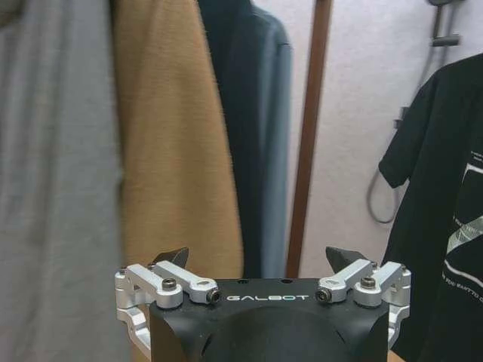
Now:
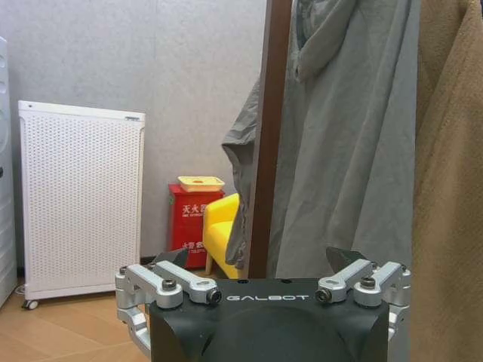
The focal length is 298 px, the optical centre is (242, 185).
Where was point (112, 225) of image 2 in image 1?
out of view
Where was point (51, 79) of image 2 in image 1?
out of view
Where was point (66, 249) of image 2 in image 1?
out of view
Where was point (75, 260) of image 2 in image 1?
out of view
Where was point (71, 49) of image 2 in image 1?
out of view
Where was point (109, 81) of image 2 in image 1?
out of view
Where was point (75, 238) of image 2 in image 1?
out of view
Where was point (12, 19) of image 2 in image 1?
out of view
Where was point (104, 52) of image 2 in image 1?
out of view
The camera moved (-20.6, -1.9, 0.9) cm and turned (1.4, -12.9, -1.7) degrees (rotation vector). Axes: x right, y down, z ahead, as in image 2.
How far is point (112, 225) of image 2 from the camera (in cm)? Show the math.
Match in image 1: out of view, so can't triangulate
Depth by eye ~ 151.1 cm
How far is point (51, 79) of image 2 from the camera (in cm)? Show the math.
Match in image 1: out of view, so can't triangulate
Depth by eye ~ 160.2 cm
